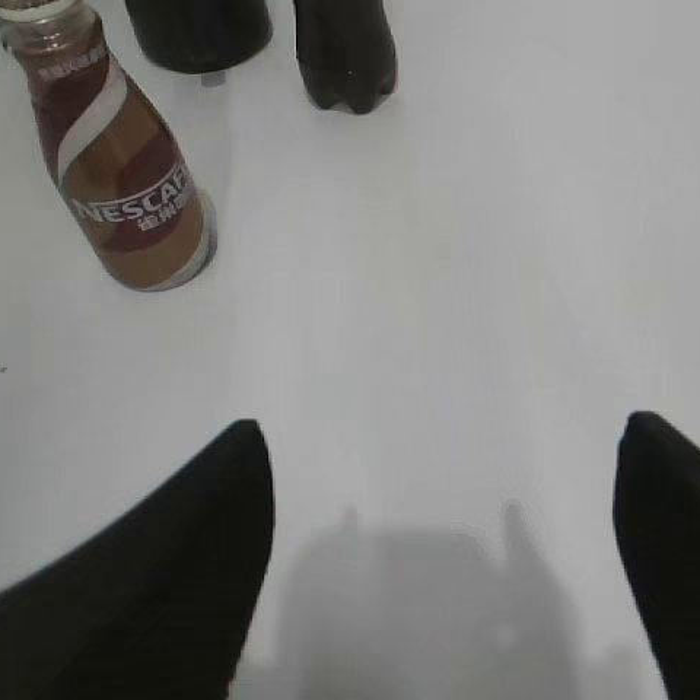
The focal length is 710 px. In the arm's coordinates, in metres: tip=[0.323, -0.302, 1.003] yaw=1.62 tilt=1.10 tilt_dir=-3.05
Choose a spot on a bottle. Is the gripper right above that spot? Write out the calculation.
Bottle: pixel (115, 164)
Where the gripper would land: (482, 690)
Offset right in the picture ≈ -0.141 m
Offset up in the picture ≈ 0.187 m
Picture right, in the arm's axes = (cos(yaw), sin(yaw)) = (cos(1.62), sin(1.62)) = (-0.049, 0.999)
Picture up, in the arm's axes = (-sin(yaw), cos(yaw)) = (-0.999, -0.049)
Move = offset right × picture right + offset up × picture up = -0.141 × (-0.049, 0.999) + 0.187 × (-0.999, -0.049) = (-0.180, -0.150) m
New position = tip + move = (0.323, -0.302) + (-0.180, -0.150) = (0.143, -0.452) m
Length of the move = √((-0.180)² + (-0.150)²) = 0.234 m
Lined up (within 0.02 m)? 0.234 ≥ 0.02, so no
